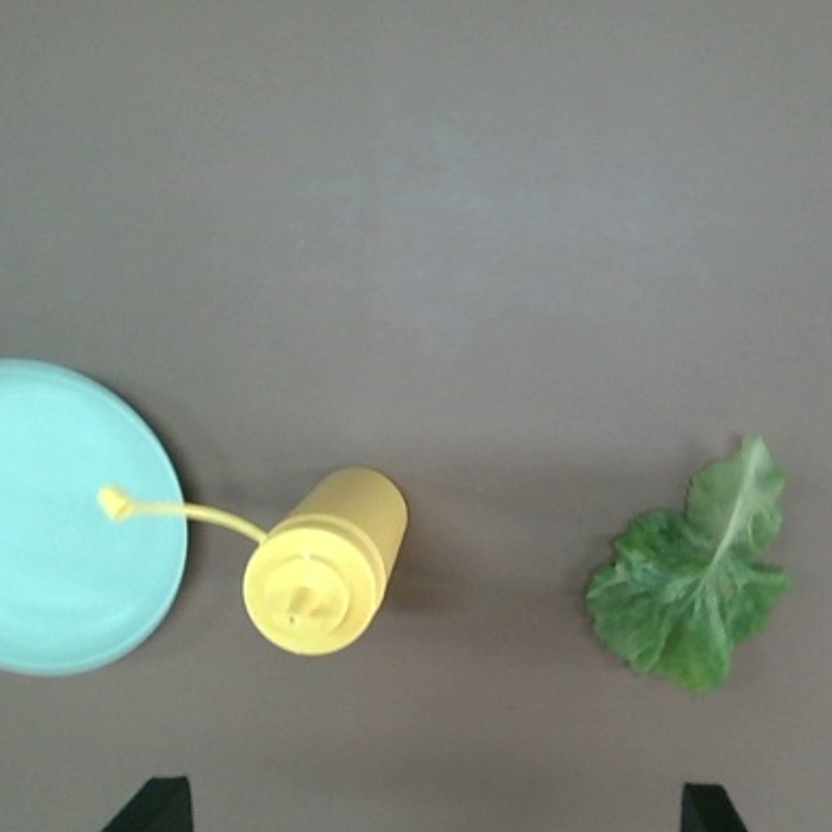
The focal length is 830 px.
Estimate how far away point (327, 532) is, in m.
0.38
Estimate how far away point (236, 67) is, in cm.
48.5
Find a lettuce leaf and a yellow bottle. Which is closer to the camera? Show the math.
Lettuce leaf: pixel (682, 592), depth: about 52.9 cm
Yellow bottle: pixel (316, 577), depth: about 37.5 cm
Comparison: 37.5 < 52.9
Answer: yellow bottle
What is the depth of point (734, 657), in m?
0.56
